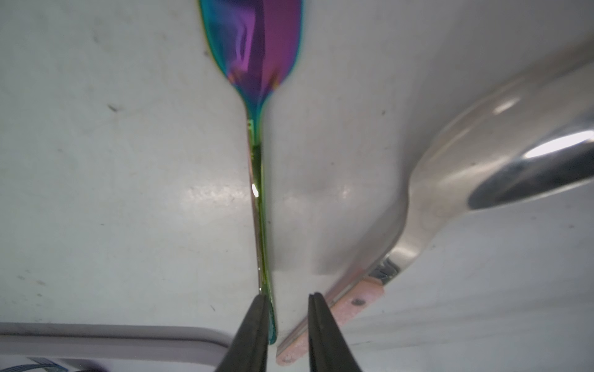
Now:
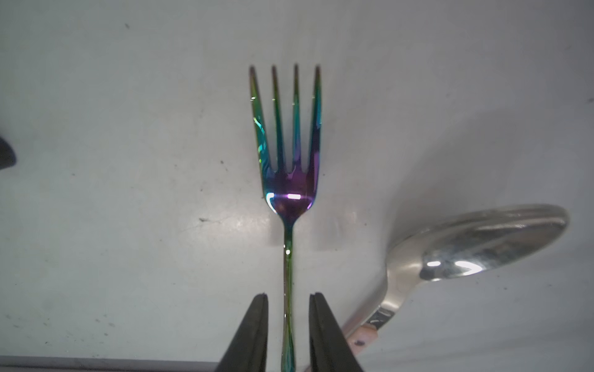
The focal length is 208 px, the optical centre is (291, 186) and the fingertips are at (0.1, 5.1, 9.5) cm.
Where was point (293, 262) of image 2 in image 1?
[267, 186]
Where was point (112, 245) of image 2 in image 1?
out of view
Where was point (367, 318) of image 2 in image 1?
[371, 269]
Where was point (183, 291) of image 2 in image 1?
[118, 236]
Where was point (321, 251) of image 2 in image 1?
[310, 167]
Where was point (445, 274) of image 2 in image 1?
[509, 197]
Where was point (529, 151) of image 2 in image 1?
out of view
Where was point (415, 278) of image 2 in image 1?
[457, 205]
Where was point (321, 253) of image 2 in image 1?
[310, 170]
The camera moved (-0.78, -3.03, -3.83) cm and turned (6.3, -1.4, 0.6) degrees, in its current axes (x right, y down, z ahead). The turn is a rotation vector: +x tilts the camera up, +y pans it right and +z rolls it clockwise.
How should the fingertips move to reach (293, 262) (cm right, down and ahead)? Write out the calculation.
Same point in image 1: (267, 186)
Lens distortion: small, but non-square pixels can throw off triangulation
Estimated depth: about 11.3 cm
Right of the camera: about 0.1 cm
Down from the camera: about 3.8 cm
From the fingertips = (right, down, depth) - fingertips = (0.1, 3.8, 11.3) - (0.1, 5.1, 9.5) = (0.0, -1.3, 1.8) cm
If I closed now, would that point be between the fingertips? no
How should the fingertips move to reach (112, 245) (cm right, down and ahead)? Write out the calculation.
Same point in image 1: out of view, so can't triangulate
Estimated depth: about 11.9 cm
Right of the camera: about -10.3 cm
Down from the camera: about 3.2 cm
From the fingertips = (right, down, depth) - fingertips = (-10.3, 3.2, 11.9) - (0.1, 5.1, 9.5) = (-10.4, -1.9, 2.4) cm
If I closed now, would that point be between the fingertips? no
